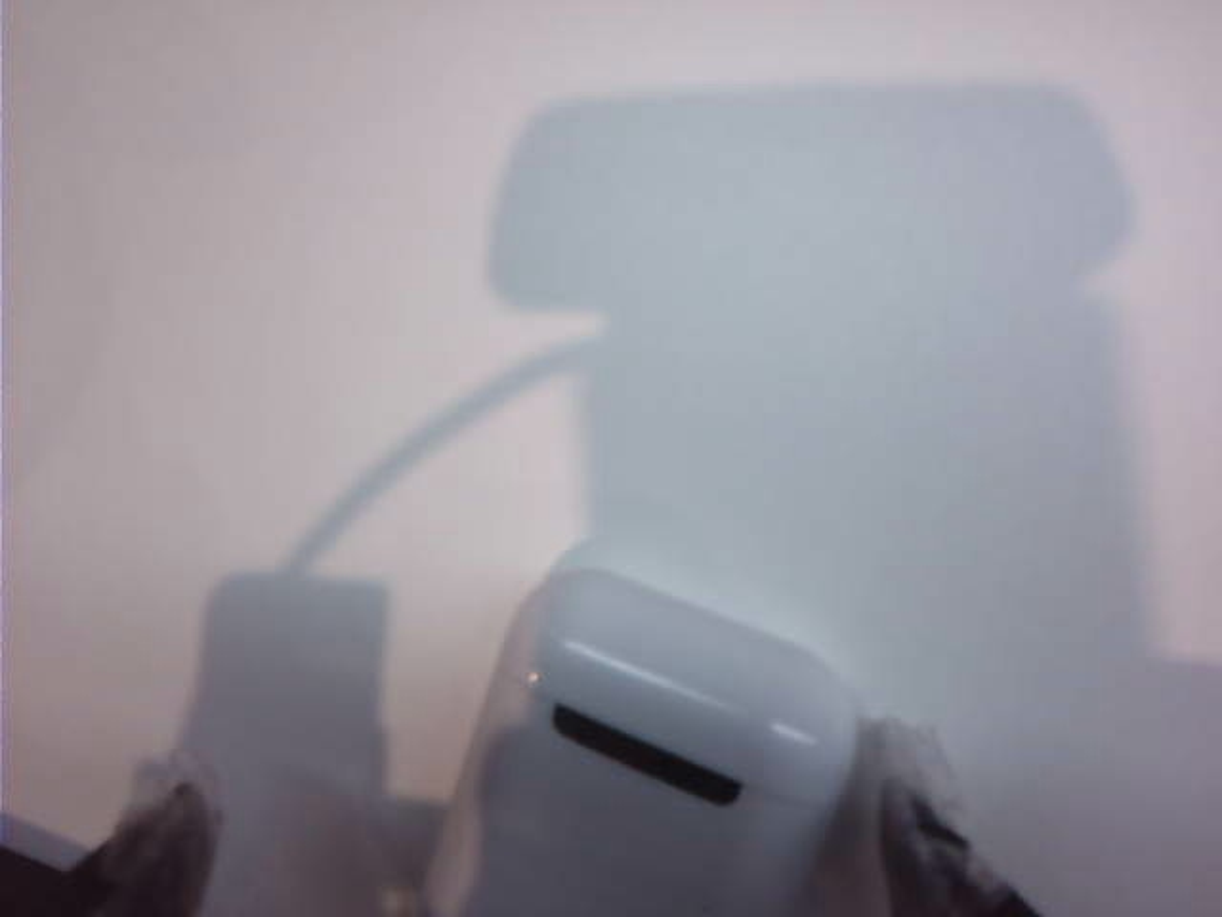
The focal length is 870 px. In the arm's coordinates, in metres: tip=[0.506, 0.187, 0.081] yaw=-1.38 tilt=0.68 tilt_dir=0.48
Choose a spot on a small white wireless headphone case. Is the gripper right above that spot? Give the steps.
Small white wireless headphone case: at (659, 767)
Where the gripper would land: (563, 774)
Error right in the image ≈ 0.012 m
Error up in the image ≈ 0.002 m
Image right, in the arm's axes = (cos(yaw), sin(yaw)) = (cos(-1.38), sin(-1.38)) = (0.190, -0.982)
Image up, in the arm's axes = (-sin(yaw), cos(yaw)) = (0.982, 0.190)
Move = error right × image right + error up × image up = 0.012 × (0.190, -0.982) + 0.002 × (0.982, 0.190) = (0.004, -0.011) m
Goal = tip + move = (0.506, 0.187) + (0.004, -0.011) = (0.510, 0.176) m
Length of the move = √(0.004² + (-0.011)²) = 0.012 m
Lined up (within 0.02 m)? 0.012 < 0.02, so yes
